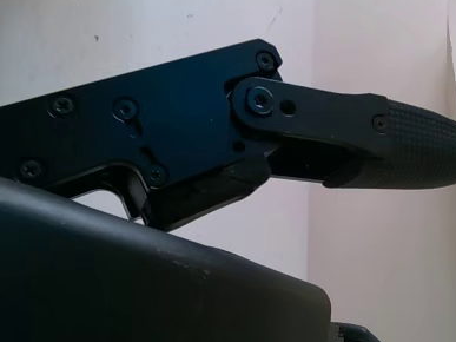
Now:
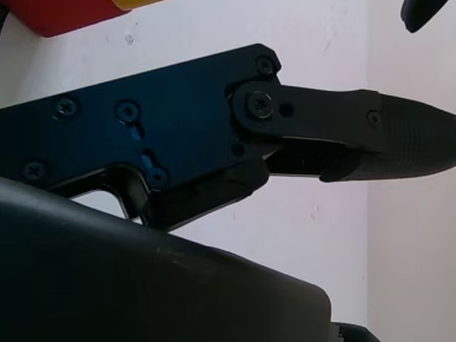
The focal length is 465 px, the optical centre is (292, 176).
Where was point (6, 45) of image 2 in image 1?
out of view
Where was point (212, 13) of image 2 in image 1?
out of view
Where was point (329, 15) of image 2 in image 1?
out of view
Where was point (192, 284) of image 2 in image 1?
on the gripper
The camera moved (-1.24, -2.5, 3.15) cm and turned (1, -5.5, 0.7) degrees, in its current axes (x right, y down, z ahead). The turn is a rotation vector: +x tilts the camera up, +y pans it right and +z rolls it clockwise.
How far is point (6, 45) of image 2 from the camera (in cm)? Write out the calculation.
Match in image 1: out of view, so can't triangulate
Depth by eye ≈ 17.2 cm
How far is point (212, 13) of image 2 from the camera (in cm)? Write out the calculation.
Match in image 1: out of view, so can't triangulate
Depth by eye ≈ 32.5 cm
